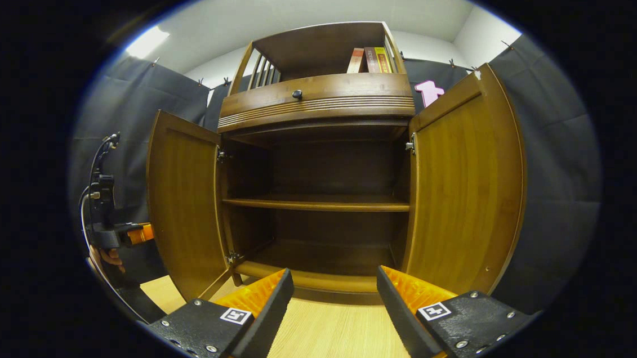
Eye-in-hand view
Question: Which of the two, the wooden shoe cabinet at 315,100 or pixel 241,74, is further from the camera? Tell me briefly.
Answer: Farther: pixel 241,74

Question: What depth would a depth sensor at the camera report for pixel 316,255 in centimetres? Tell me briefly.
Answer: About 71.4 cm.

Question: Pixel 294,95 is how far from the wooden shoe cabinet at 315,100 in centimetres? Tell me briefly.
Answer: Looks like 5.9 cm.

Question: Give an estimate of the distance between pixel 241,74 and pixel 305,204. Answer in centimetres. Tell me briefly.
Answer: 65.8 cm

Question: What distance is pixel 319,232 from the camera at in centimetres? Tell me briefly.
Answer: It's 84.8 cm away.

